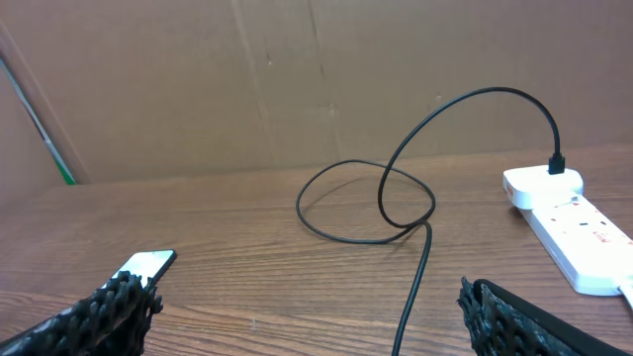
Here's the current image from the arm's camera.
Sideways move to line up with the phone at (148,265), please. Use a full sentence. Lining my fingers up with the phone at (148,265) takes a sideways move of 0.233 m to the left.
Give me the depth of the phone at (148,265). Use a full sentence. The phone at (148,265) is at a depth of 0.446 m.
